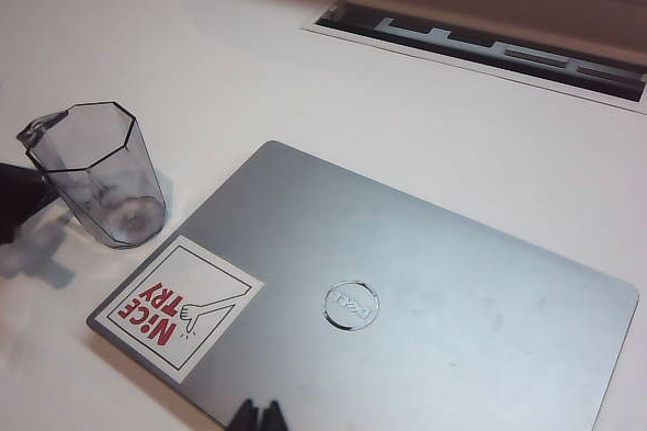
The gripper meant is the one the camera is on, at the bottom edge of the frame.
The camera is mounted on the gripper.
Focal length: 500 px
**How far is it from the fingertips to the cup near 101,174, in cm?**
31.0 cm

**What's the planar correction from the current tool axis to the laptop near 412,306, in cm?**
7.7 cm right, 14.8 cm down

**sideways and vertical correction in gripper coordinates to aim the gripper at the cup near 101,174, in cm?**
14.7 cm left, 7.5 cm down

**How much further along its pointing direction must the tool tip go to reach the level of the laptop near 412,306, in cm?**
20.9 cm

